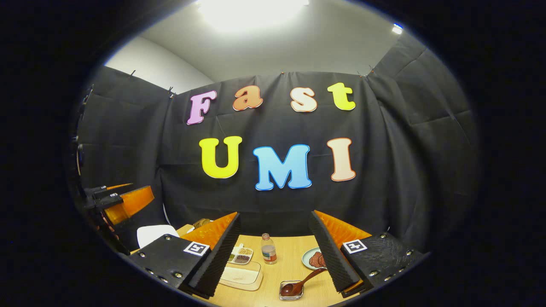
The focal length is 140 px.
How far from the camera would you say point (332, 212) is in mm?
737

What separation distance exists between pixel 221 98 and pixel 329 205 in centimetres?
115.9

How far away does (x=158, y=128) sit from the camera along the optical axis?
0.834m

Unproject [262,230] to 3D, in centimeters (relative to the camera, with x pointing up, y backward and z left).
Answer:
(-54.1, -76.5, 7.7)

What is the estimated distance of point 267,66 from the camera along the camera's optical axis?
67.07 inches

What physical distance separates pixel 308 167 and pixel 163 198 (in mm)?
1140

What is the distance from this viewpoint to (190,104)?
0.940 metres

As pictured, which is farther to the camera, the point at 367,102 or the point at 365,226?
the point at 367,102

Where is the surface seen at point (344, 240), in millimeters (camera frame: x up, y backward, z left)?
(-72, -74, -52)

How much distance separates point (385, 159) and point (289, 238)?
84.9cm

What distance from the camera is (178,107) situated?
912 mm

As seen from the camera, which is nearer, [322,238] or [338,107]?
[322,238]

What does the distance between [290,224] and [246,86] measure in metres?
1.160

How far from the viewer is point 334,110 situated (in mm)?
865

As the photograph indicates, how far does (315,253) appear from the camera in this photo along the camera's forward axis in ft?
1.528

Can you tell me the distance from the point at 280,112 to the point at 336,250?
3.010 ft

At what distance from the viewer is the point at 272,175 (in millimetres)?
814

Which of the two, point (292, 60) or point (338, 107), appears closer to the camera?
point (338, 107)

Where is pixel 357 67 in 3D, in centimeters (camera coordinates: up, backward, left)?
(146.1, -130.0, -120.5)

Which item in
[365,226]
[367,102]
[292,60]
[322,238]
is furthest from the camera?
[292,60]

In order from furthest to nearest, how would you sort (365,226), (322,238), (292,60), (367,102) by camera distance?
(292,60) > (367,102) > (365,226) > (322,238)

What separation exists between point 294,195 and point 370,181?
50.5 cm

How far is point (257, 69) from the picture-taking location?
1768 mm
